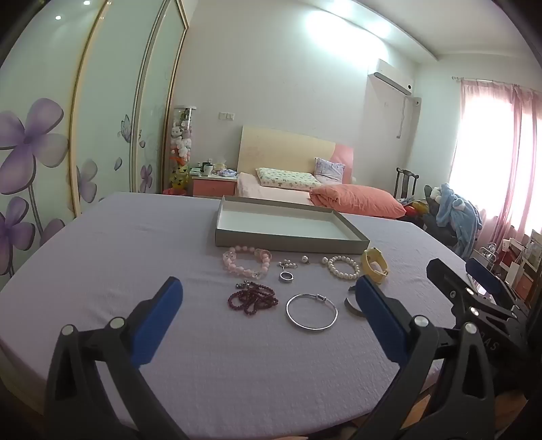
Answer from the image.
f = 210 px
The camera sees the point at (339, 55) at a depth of 2.018 m.
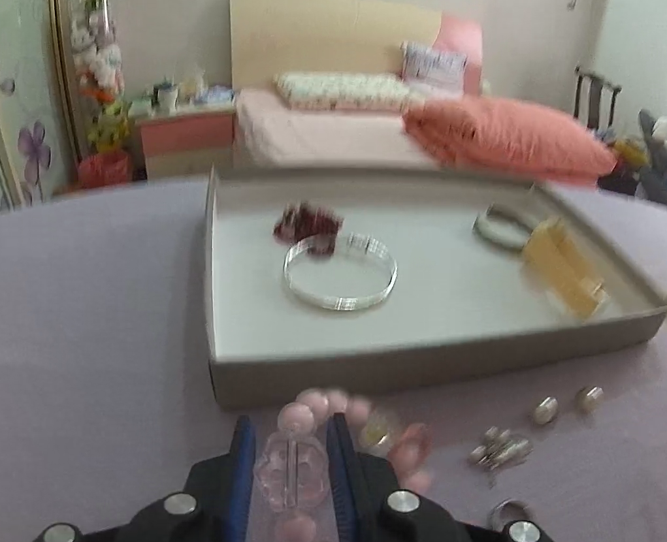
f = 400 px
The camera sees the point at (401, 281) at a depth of 0.266 m.
